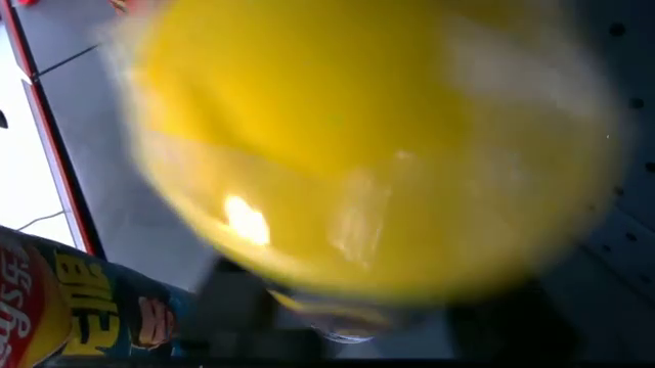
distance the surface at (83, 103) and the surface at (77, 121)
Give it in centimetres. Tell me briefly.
The distance is about 2 centimeters.
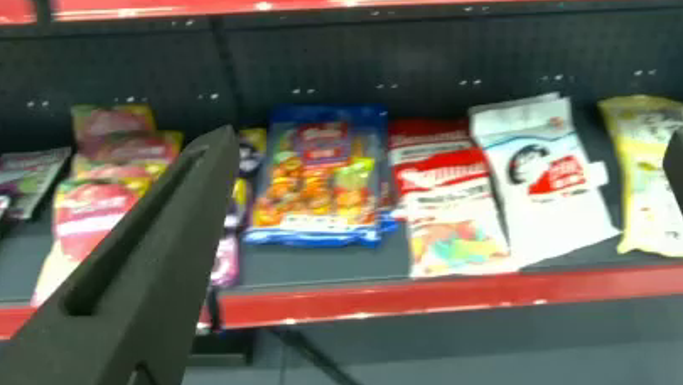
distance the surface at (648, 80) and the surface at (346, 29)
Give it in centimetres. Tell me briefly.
The distance is about 46 centimeters.
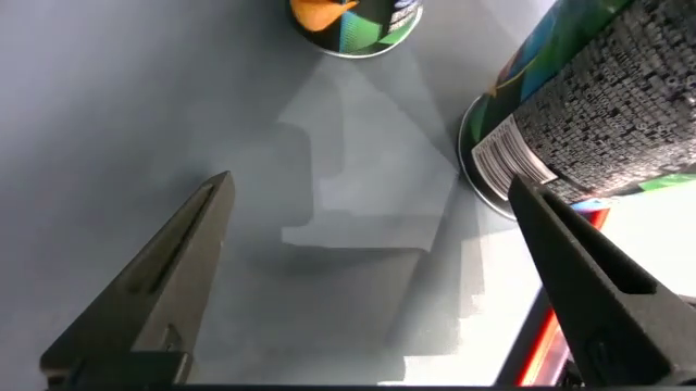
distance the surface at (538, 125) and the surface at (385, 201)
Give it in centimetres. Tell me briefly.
The distance is about 6 centimeters.
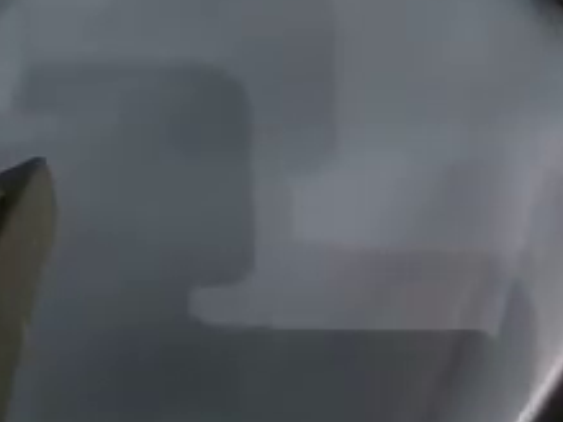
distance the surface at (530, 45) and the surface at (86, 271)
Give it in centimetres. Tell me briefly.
The distance is about 10 centimeters.
